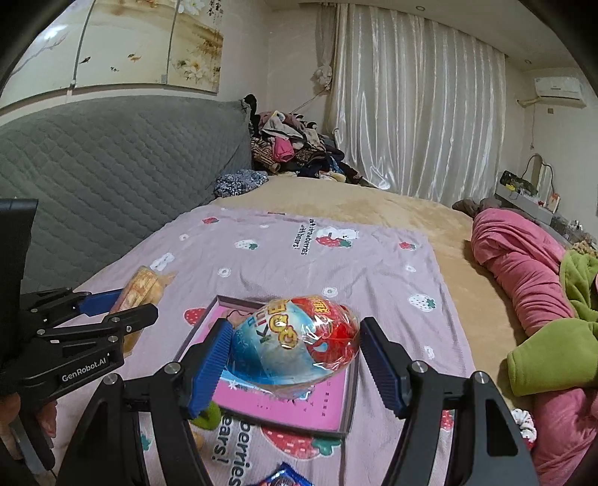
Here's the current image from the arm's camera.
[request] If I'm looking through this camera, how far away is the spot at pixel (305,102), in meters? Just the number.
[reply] 2.11
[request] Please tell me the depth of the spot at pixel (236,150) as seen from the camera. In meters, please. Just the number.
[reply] 1.38
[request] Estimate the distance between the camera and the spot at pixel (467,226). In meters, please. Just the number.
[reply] 1.04
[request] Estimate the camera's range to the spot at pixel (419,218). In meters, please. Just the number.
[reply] 1.03
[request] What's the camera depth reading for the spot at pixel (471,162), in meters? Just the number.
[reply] 1.93
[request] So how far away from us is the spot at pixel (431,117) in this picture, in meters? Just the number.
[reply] 1.79
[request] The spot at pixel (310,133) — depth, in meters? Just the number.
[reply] 1.81
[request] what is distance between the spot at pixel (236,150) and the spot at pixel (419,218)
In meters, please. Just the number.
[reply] 1.21
